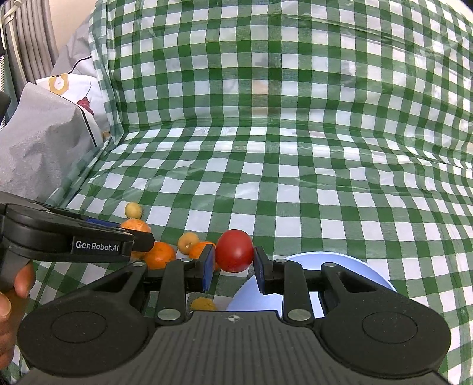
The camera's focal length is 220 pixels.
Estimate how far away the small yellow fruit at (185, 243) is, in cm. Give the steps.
Real span ≈ 2.8 cm
Endpoints: (179, 250), (195, 233)
Apparent span = √((195 - 179)² + (250 - 233)²) = 23 px
Distance from the camera = focal length × real span / apparent span = 220 × 2.8 / 23 = 26.8 cm
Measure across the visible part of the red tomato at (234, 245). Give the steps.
Real span ≈ 3.0 cm
Endpoints: (234, 229), (234, 272)
Apparent span = 272 - 229 = 43 px
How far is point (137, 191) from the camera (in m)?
0.34
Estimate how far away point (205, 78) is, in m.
0.41
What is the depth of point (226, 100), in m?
0.43
